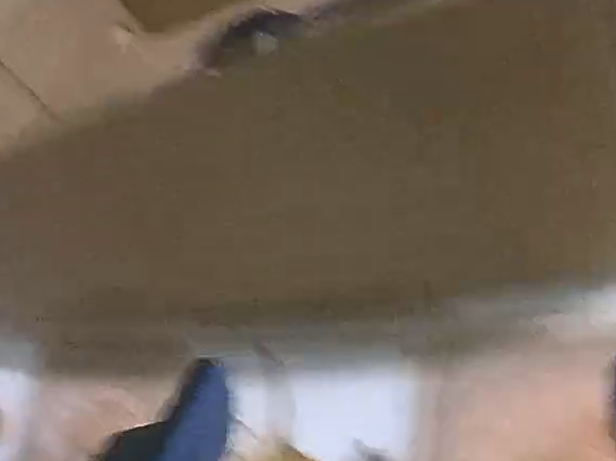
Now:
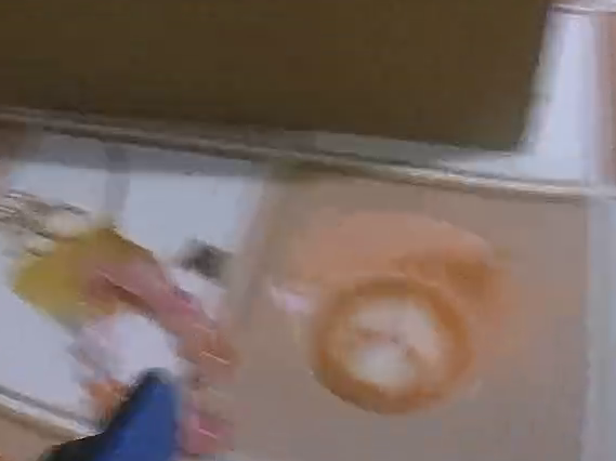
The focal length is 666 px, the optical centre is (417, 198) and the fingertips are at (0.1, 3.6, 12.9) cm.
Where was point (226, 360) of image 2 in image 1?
out of view
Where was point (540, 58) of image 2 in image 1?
out of view
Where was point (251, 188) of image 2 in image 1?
[405, 382]
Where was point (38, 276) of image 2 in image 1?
out of view
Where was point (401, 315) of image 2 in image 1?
out of view
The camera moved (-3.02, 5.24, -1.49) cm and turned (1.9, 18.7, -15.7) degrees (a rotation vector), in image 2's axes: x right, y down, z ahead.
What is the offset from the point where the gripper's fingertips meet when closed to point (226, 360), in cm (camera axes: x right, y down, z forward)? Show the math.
Match in image 1: out of view, so can't triangulate
Depth ≈ 15.7 cm
Right of the camera ≈ -4.8 cm
Down from the camera ≈ 4.0 cm
From the fingertips = (right, down, depth) − fingertips = (-4.8, 4.0, 15.7) − (0.1, 3.6, 12.9) = (-4.9, 0.4, 2.8) cm
Between the fingers? no
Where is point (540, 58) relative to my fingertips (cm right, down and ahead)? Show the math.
Match in image 1: out of view, so can't triangulate
Depth ≈ 17.4 cm
Right of the camera = (x − centre x) × depth / focal length = (540 − 417) × 17.4 / 666 = 3.2 cm
Down from the camera = (y − centre y) × depth / focal length = (58 − 198) × 17.4 / 666 = -3.7 cm
From the fingertips = (right, down, depth) − fingertips = (3.2, -3.7, 17.4) − (0.1, 3.6, 12.9) = (3.1, -7.3, 4.5) cm
Between the fingers? no
